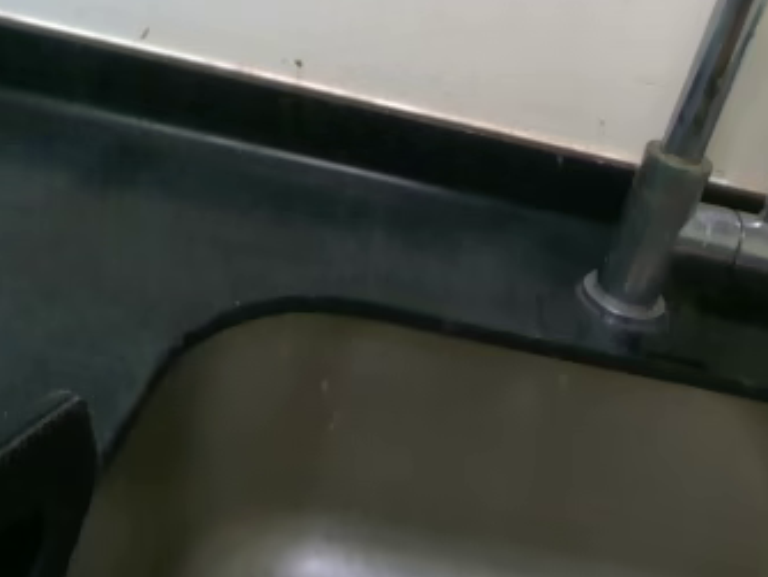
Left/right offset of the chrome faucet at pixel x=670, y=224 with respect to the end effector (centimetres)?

Right 9.5 centimetres.

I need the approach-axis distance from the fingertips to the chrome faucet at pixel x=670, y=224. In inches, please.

Roughly 10.6 inches.

